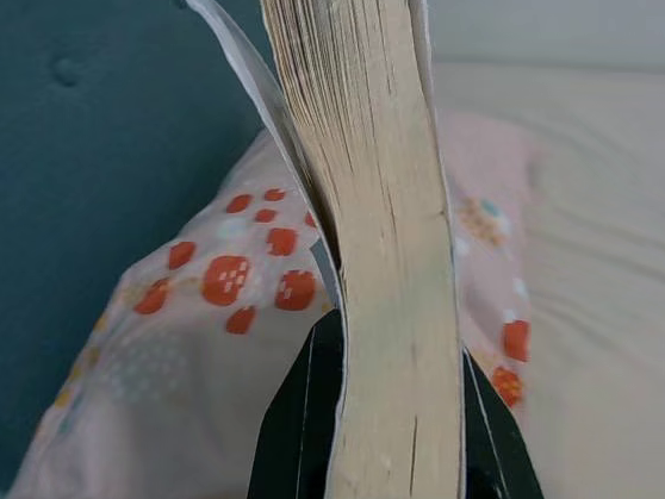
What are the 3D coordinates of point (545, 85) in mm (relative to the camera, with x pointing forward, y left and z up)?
(888, -395, 306)

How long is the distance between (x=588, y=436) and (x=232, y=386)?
29.2 centimetres

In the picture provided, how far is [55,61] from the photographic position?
398mm

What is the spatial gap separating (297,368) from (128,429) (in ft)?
0.94

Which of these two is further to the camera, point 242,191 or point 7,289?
point 242,191

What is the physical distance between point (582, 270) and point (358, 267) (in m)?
0.54

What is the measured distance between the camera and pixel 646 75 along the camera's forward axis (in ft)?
2.95

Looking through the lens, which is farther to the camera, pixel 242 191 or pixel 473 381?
pixel 242 191

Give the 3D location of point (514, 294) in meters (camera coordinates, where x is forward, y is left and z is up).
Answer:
(0.423, -0.159, -0.039)

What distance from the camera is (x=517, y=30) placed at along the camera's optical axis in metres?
0.90

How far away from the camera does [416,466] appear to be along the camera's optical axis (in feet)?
0.23

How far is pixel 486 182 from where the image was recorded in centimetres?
52.2

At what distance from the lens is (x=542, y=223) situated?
60.7cm

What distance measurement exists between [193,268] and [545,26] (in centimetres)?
82.4

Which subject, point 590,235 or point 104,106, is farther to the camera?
point 590,235

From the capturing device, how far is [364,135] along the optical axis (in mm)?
94

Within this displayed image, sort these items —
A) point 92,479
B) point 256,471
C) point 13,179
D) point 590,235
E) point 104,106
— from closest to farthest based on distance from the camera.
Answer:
point 256,471 < point 92,479 < point 13,179 < point 104,106 < point 590,235

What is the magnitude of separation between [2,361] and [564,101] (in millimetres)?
877

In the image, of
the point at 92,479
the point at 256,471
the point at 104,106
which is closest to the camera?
the point at 256,471

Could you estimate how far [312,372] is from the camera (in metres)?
0.08

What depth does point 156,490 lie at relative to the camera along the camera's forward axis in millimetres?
304

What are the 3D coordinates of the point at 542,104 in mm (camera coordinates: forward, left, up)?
(839, -368, 255)
